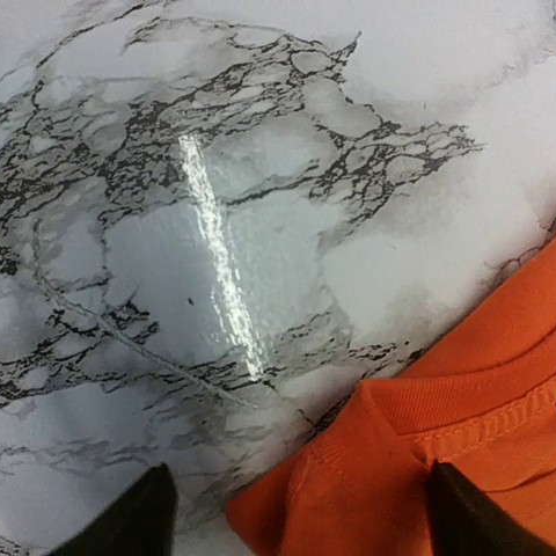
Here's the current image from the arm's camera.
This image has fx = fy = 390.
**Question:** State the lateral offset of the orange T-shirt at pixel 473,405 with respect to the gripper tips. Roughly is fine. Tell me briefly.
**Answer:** I'd say 5cm right.

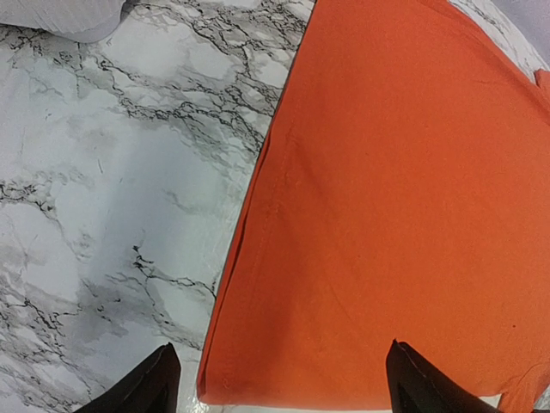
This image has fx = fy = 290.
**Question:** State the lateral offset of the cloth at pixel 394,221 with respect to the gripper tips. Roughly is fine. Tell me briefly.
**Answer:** I'd say 8cm right.

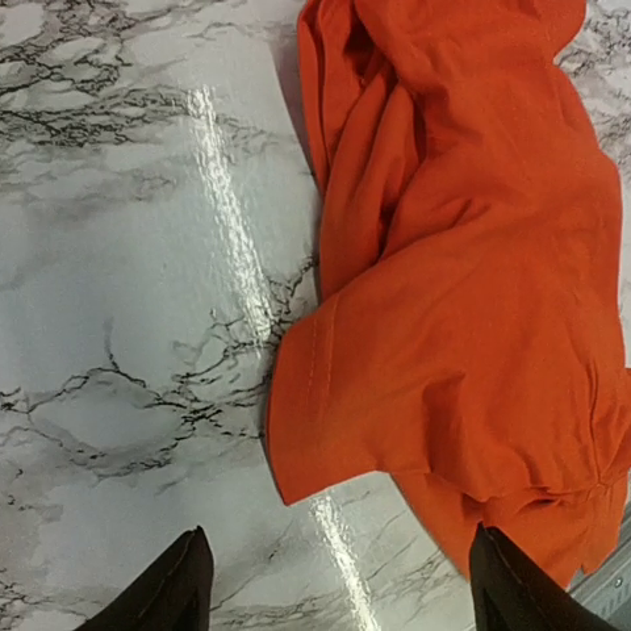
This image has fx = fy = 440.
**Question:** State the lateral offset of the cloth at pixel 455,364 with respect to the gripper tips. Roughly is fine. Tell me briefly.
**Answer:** I'd say 4cm right.

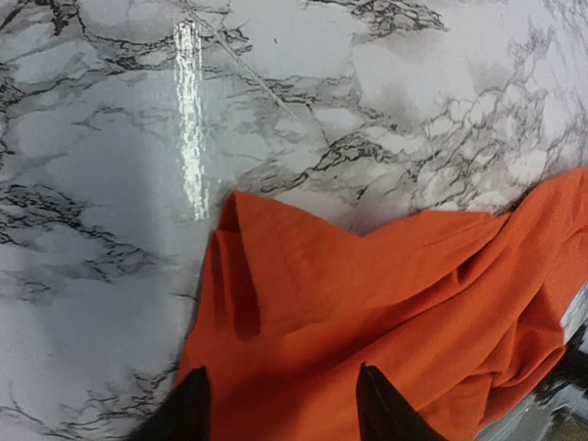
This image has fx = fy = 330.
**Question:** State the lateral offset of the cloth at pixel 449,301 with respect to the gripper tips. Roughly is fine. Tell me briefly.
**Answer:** I'd say 9cm right.

